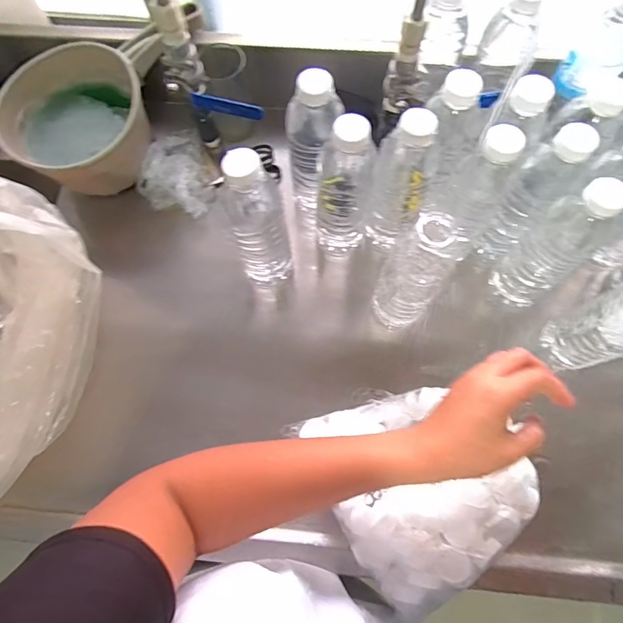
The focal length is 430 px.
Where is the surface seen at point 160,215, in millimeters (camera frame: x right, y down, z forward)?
(-211, -133, 598)

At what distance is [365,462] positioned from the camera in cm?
33.9

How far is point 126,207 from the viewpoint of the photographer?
1.974ft

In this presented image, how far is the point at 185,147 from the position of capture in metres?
0.604

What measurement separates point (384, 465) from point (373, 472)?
1.0 cm

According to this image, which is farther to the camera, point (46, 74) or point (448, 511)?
point (46, 74)

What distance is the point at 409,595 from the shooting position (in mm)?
400

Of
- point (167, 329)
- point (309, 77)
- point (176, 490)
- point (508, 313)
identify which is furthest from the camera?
point (167, 329)

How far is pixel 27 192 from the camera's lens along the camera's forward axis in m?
0.384

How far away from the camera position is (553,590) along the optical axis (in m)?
0.440

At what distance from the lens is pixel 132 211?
0.603 m

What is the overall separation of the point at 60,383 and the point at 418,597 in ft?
1.332

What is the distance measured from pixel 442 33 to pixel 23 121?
0.522 meters

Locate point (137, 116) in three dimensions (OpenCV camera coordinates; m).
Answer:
(-0.216, -0.240, 0.533)

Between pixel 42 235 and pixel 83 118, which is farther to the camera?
pixel 83 118

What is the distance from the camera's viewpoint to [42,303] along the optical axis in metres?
0.422

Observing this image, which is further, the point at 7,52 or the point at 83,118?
the point at 7,52

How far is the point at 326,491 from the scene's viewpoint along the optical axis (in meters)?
0.336

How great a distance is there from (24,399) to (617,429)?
0.629m

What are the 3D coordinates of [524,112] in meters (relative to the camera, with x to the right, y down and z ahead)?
(0.199, -0.186, 0.406)

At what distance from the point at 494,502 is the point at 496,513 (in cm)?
1.1

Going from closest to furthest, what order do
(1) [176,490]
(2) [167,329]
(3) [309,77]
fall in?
(1) [176,490], (3) [309,77], (2) [167,329]

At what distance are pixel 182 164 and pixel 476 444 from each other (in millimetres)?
504
